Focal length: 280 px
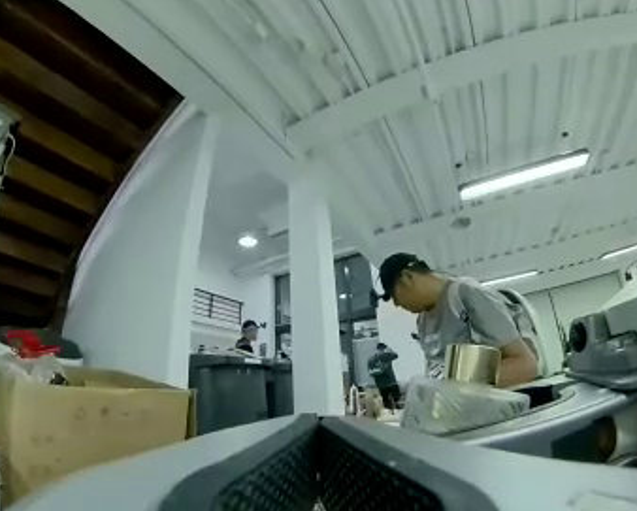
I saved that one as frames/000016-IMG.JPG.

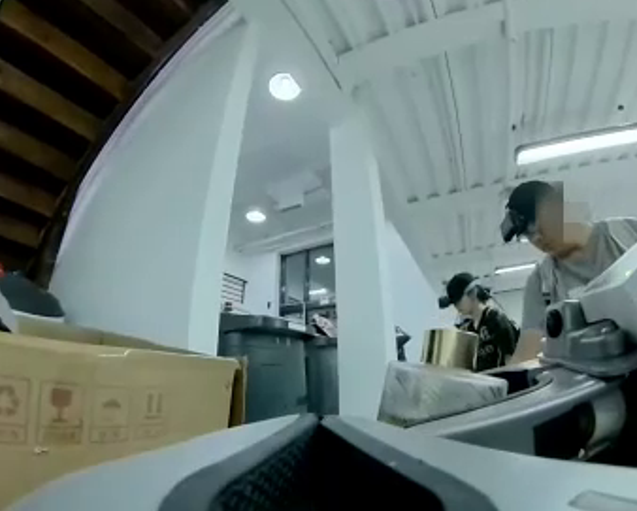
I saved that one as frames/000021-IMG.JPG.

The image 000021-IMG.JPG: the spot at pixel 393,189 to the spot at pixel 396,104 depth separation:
0.70 meters.
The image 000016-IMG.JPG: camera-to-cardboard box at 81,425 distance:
0.48 meters.
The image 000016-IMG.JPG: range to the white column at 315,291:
1.77 meters.
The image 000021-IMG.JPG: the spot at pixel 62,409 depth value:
0.21 meters.
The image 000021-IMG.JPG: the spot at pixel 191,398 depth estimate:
0.36 meters.
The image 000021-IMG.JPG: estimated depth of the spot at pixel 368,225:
1.47 meters.
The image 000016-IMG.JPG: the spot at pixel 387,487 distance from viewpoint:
0.06 meters.
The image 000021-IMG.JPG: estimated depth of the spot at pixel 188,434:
0.34 meters.
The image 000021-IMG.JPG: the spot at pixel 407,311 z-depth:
4.71 meters.
